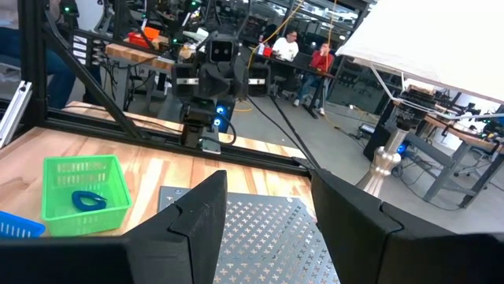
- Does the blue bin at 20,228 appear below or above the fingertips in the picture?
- The blue bin at 20,228 appears below the fingertips in the picture.
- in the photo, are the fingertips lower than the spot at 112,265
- No.
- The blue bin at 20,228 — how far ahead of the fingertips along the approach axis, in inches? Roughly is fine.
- Still 6 in.
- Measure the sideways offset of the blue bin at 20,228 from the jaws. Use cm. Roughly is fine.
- 30 cm to the left to line up with the blue bin at 20,228.
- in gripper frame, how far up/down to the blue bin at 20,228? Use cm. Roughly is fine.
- The up/down offset of the blue bin at 20,228 from the tool axis, in gripper coordinates, is 16 cm down.
